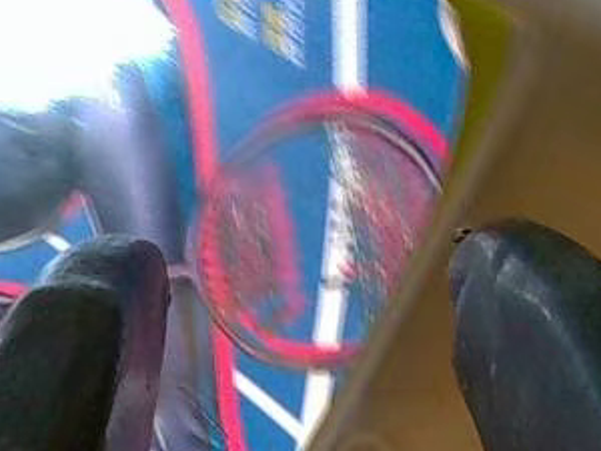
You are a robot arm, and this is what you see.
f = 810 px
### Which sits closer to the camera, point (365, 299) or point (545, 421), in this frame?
point (545, 421)

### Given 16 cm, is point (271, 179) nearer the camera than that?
yes

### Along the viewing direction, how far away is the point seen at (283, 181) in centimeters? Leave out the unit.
12.5

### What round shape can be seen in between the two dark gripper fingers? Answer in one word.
ring

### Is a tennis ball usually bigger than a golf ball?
Yes, a tennis ball is noticeably bigger than a golf ball.

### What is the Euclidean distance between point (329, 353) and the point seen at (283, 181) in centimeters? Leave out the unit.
2.8

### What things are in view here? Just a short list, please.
two dark gripper fingers, a pinkish-red ring, a blue surface with white lines, a tan object

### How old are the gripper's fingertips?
I can't tell their age from a photo.

